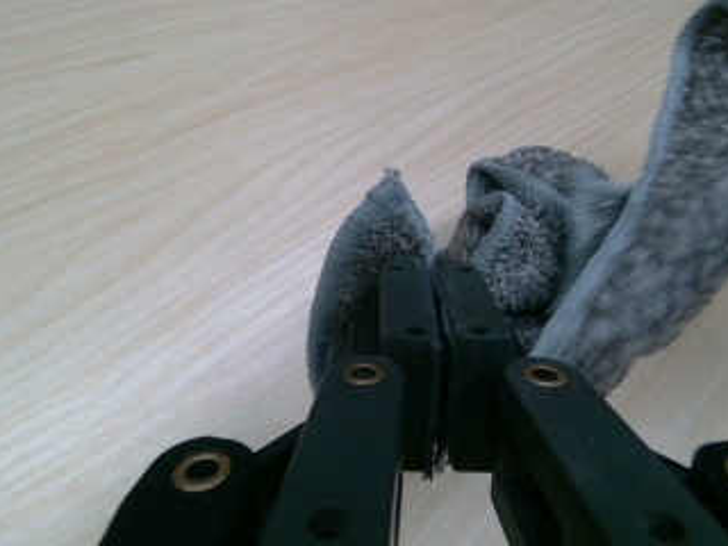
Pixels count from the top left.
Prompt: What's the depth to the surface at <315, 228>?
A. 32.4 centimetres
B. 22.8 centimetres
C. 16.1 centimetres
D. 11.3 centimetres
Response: B

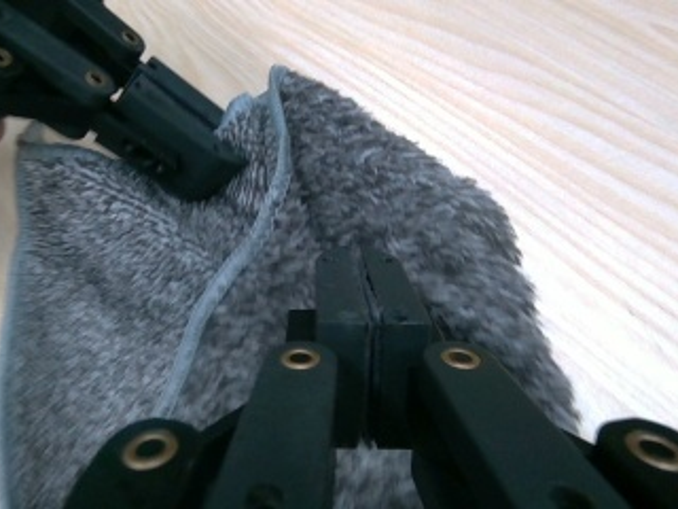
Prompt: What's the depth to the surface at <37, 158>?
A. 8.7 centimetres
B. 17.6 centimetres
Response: B

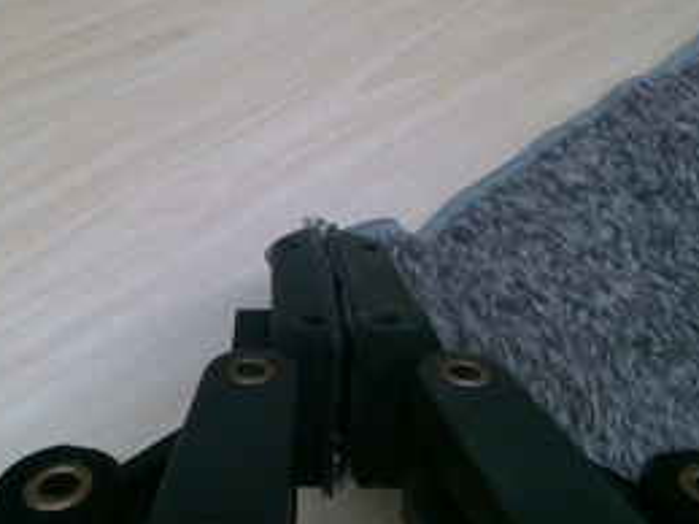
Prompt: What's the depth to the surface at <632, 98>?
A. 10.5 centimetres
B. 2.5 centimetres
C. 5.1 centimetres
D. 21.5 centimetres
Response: D

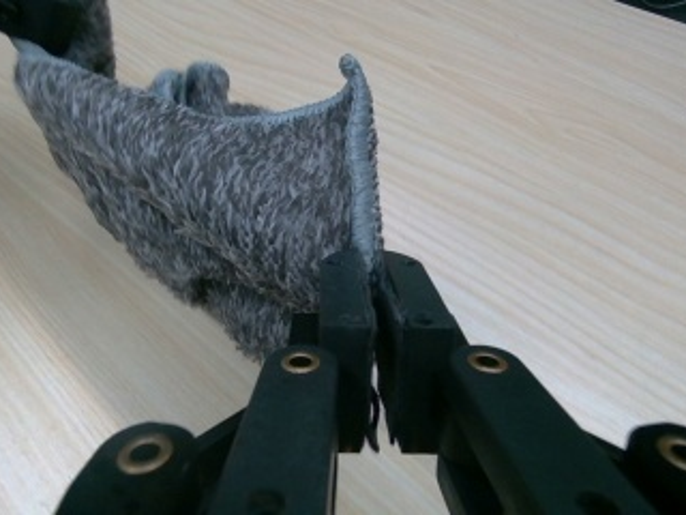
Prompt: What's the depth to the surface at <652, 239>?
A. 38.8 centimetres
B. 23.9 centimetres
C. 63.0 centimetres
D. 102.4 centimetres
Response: B

